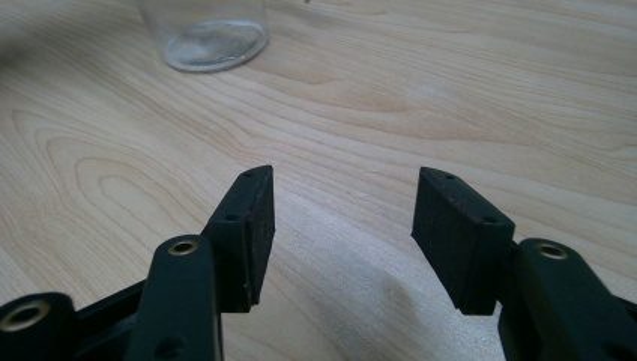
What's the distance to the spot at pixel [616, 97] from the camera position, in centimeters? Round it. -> 18 cm.
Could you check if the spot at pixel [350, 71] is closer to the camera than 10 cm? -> No.
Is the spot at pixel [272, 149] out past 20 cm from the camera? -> No.
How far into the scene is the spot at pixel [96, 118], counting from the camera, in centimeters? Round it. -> Maybe 19 cm.
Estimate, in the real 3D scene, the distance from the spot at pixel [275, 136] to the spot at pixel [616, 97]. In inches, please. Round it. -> About 7 in.
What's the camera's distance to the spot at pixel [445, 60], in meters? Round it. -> That's 0.21 m.
